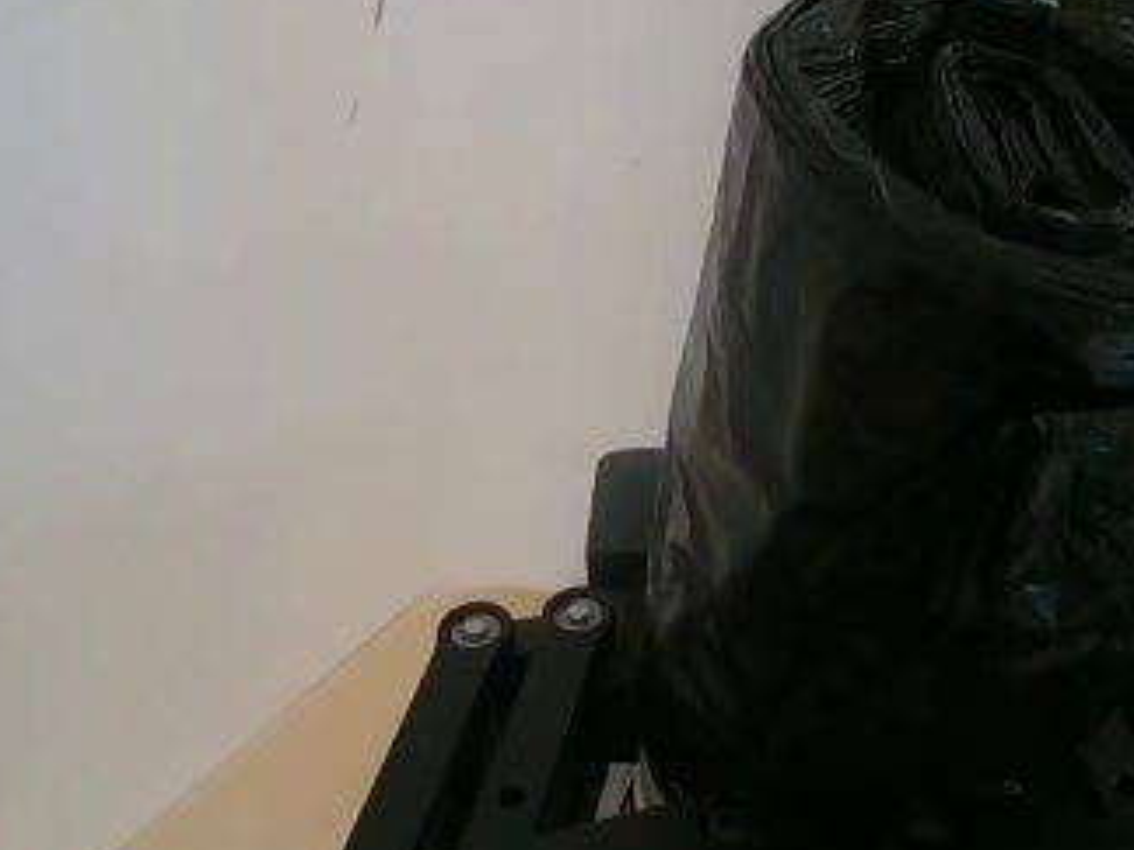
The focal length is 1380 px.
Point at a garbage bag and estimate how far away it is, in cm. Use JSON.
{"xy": [1020, 292], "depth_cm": 10.4}
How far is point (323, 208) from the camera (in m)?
0.412
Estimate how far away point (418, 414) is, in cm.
52.3
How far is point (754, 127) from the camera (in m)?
0.113
